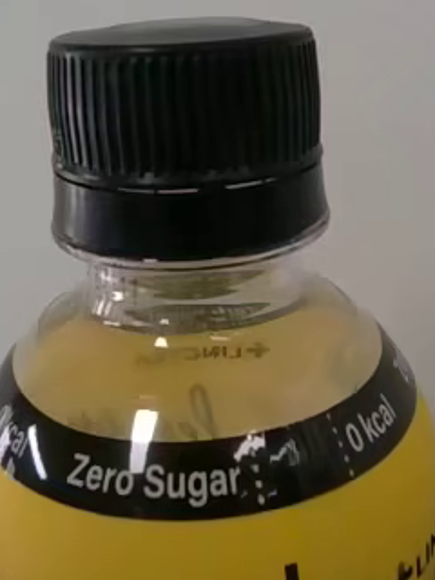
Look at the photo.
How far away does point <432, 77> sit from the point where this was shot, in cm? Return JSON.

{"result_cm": 25.9}

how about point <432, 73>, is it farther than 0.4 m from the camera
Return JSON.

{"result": false}

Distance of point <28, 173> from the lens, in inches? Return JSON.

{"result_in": 12.7}

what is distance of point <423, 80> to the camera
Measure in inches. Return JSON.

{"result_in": 10.3}

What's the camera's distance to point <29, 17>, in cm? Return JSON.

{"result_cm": 29.6}

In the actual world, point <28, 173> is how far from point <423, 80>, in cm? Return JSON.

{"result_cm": 17.7}

